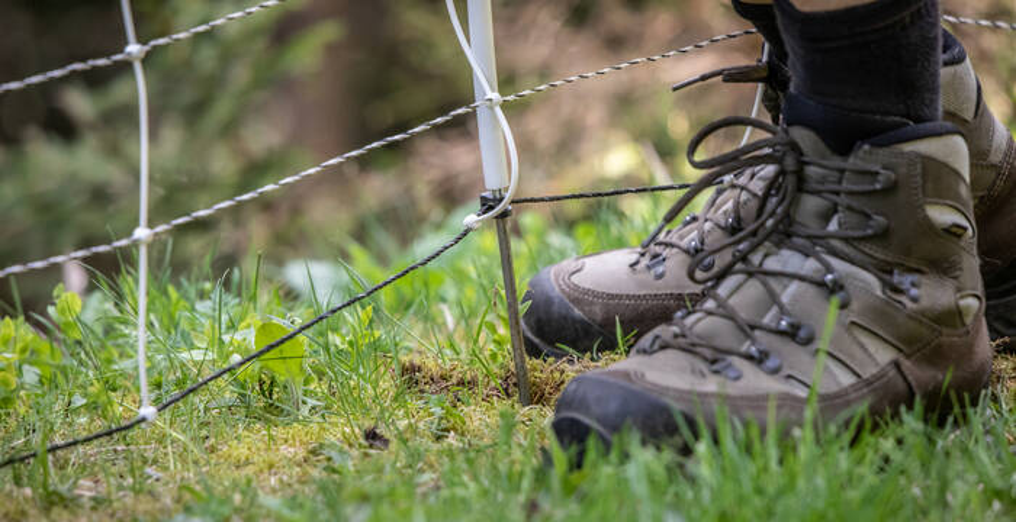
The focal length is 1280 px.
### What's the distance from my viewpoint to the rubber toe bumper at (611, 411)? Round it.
It's 73 centimeters away.

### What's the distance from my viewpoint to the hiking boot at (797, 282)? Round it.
It's 78 centimeters away.

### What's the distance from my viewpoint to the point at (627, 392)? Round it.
It's 73 centimeters away.

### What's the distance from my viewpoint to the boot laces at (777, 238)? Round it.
It's 80 centimeters away.

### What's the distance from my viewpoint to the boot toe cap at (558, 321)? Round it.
It's 96 centimeters away.

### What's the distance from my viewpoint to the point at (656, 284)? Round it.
It's 93 centimeters away.

